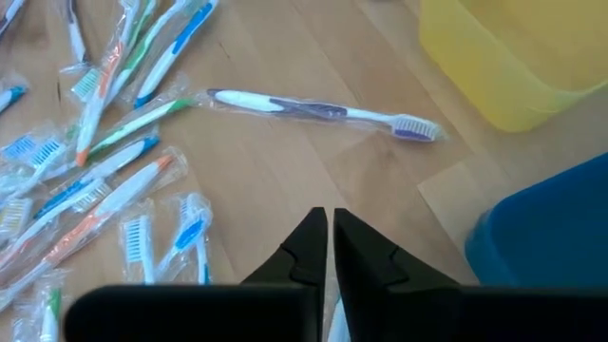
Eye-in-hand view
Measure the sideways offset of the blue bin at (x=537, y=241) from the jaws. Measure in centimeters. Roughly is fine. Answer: Right: 13 cm.
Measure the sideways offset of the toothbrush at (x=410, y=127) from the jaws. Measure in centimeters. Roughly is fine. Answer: Right: 6 cm.
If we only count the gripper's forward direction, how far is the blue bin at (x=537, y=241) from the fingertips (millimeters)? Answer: 66 mm.
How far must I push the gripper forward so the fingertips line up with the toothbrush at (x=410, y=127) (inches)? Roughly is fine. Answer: 4 in.
